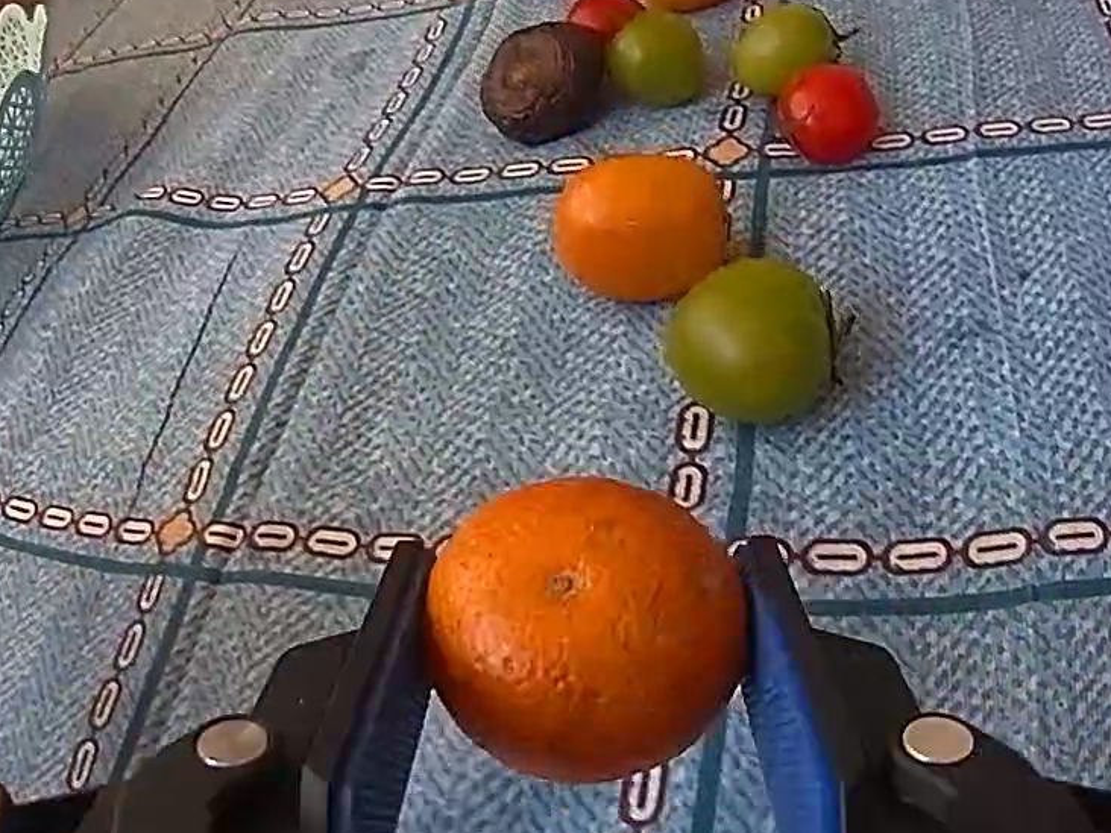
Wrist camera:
What's the actual width across the dark wrinkled fruit? Answer in a sentence. The real width of the dark wrinkled fruit is roughly 39 mm.
Need depth of the dark wrinkled fruit from the camera. Answer in a sentence. From where the picture was taken, the dark wrinkled fruit is about 278 mm away.
